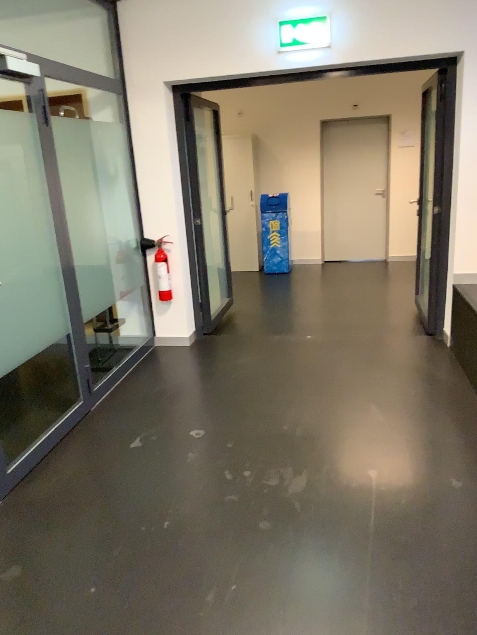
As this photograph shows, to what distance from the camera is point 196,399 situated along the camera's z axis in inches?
134

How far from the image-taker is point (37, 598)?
1.89 m

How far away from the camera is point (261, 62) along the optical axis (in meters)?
3.68

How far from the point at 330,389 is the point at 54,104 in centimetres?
279

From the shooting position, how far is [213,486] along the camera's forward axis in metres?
2.48

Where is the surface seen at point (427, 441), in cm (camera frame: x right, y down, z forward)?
(98, 68, 272)

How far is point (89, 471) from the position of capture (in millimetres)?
2660

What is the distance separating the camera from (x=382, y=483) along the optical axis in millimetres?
2396

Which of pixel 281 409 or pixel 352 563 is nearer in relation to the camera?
pixel 352 563

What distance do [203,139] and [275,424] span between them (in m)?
2.90

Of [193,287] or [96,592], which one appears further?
[193,287]

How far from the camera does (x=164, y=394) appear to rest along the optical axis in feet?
11.6

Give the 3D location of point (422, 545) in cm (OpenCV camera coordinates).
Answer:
(70, 89, 200)

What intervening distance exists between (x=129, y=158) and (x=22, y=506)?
8.70 ft

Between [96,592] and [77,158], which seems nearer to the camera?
[96,592]

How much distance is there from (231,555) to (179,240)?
2681 mm

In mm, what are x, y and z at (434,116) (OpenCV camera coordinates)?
(1433, -1411, 3832)

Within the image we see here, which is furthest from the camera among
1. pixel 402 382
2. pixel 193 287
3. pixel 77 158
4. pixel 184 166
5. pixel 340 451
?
pixel 193 287

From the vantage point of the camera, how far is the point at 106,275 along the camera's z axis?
14.3 ft

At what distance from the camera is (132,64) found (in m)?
3.89

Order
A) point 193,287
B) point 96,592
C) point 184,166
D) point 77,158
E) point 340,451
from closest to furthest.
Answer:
point 96,592 → point 340,451 → point 77,158 → point 184,166 → point 193,287

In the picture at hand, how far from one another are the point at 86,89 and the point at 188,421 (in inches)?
104

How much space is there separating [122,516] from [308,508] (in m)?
0.81
